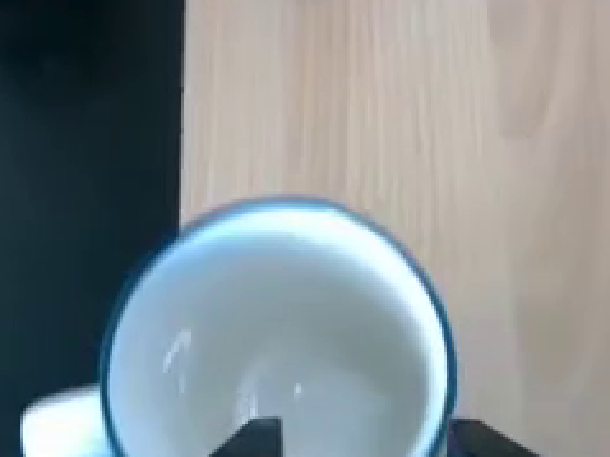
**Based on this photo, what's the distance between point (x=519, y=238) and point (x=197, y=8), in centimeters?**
16.6 centimeters

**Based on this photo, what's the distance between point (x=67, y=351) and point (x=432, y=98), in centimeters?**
18.5 centimeters

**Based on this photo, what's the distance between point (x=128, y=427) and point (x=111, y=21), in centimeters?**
26.5 centimeters

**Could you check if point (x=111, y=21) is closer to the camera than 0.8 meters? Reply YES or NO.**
YES

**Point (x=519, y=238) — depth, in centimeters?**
It's roughly 29.5 centimeters from the lens.

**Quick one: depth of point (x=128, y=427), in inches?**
7.5 inches, roughly.

